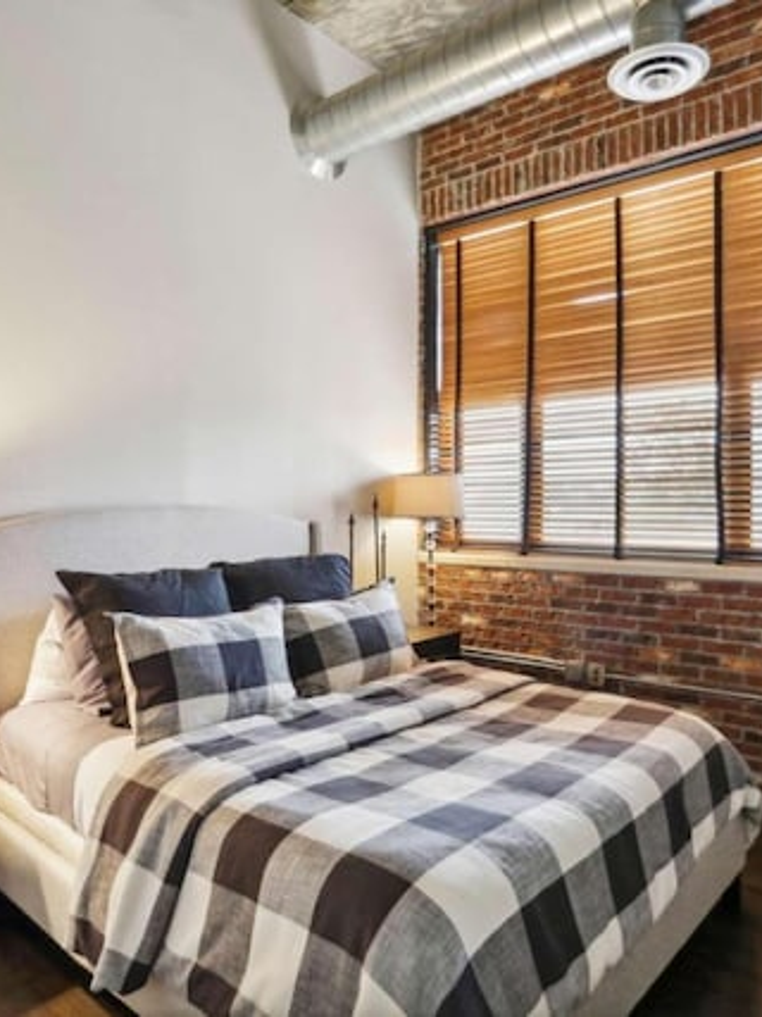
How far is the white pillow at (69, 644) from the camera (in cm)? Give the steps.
Edge pixels: (60, 593), (60, 701)
True span ~ 35.0 cm
Apparent span = 701 - 593 = 108 px
Focal length ~ 760 px
Depth = focal length * true span / apparent span = 760 * 35.0 / 108 = 246.3 cm
